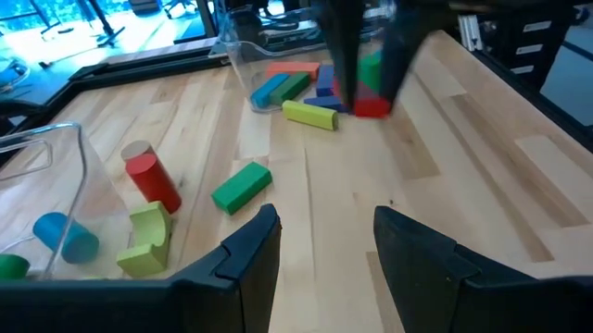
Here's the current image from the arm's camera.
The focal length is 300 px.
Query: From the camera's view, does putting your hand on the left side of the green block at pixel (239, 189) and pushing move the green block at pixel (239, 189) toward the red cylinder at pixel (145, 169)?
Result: No.
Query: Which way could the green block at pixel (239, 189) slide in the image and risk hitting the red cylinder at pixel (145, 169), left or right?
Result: Left.
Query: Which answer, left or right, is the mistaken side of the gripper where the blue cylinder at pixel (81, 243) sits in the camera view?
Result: Right.
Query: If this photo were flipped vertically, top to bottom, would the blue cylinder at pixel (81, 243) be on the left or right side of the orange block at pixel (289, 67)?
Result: Left.
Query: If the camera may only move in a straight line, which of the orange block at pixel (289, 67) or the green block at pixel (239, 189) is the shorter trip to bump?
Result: The green block.
